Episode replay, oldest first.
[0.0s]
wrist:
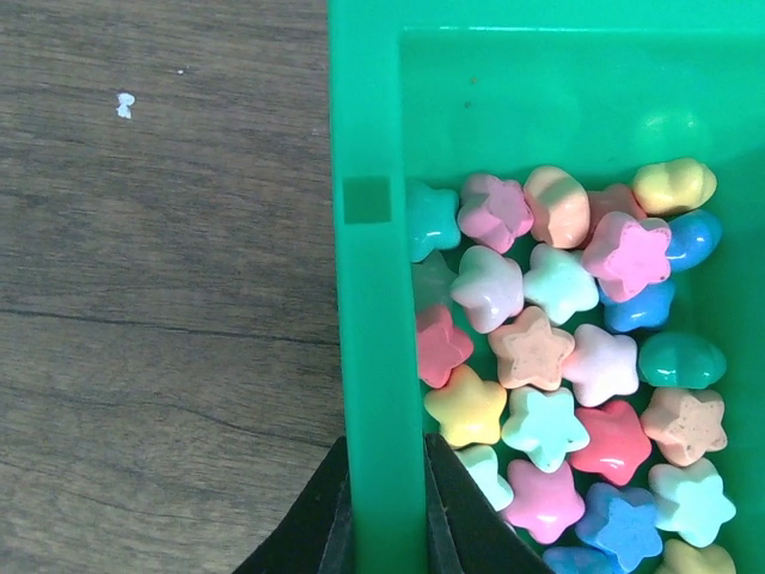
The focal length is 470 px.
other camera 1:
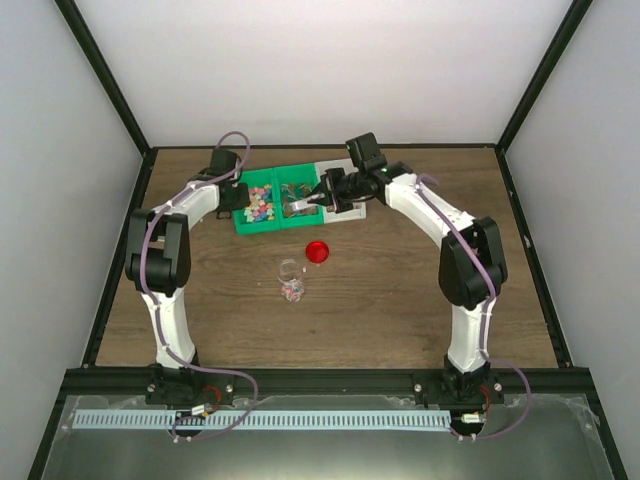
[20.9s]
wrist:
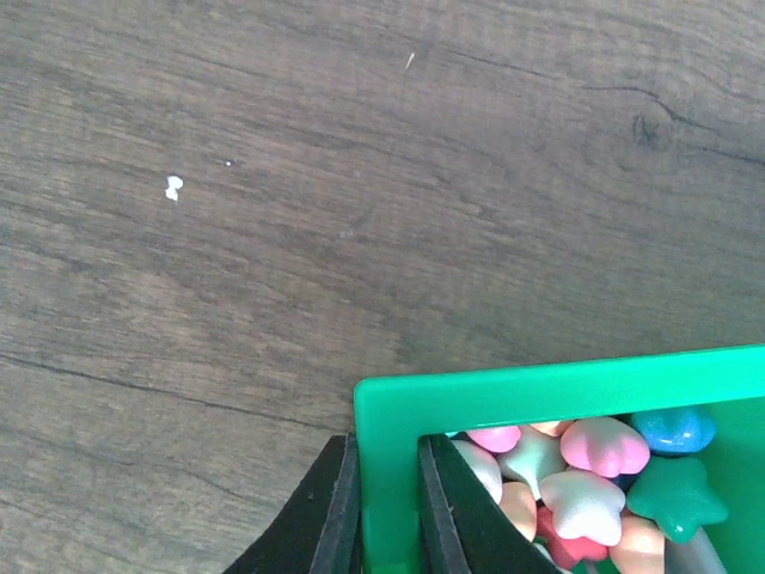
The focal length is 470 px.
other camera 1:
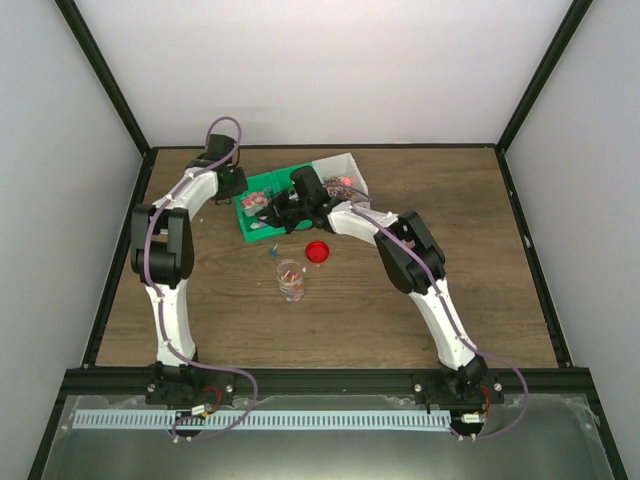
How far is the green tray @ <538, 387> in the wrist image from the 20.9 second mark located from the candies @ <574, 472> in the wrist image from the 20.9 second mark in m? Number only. 0.069
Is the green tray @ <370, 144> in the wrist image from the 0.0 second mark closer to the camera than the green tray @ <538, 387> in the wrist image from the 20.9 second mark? Yes
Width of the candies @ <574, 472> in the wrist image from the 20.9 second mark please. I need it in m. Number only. 0.023
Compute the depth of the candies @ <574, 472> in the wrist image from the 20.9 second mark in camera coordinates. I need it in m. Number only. 0.141
